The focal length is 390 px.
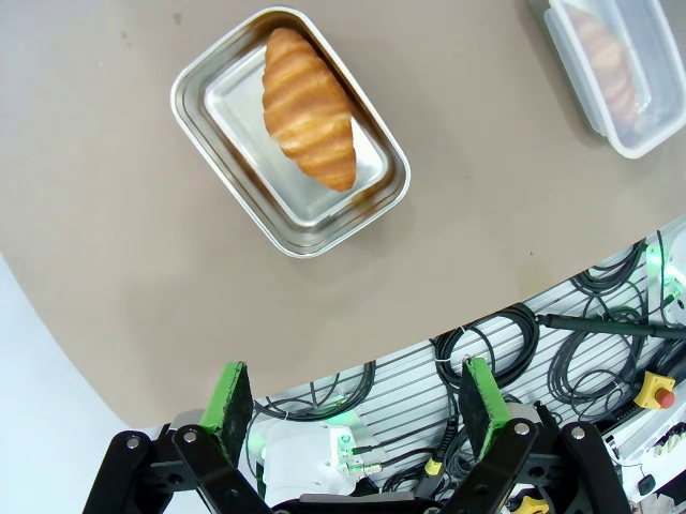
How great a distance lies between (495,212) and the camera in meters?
0.362

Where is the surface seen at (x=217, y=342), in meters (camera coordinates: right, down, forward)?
(-0.143, 0.091, 0.420)

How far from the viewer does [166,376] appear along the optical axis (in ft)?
1.453

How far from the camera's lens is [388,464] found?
2.306 feet

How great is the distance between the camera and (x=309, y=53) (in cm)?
27.7

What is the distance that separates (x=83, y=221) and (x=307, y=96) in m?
0.282

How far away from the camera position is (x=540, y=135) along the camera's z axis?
12.95 inches

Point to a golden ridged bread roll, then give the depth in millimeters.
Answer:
(310, 108), 278 millimeters

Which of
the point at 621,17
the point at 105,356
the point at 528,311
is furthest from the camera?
the point at 528,311

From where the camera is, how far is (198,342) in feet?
1.379

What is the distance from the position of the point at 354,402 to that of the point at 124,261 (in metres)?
0.421

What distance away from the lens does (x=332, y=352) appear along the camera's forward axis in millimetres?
427

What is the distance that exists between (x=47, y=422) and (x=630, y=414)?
1.171 meters

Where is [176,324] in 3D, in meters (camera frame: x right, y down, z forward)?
(-0.190, 0.071, 0.410)

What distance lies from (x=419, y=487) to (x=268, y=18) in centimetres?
82.4

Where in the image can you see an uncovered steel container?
(220, 127)

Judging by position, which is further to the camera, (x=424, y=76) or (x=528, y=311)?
(x=528, y=311)

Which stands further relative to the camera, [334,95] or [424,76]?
[424,76]

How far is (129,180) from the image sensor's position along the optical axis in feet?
1.121
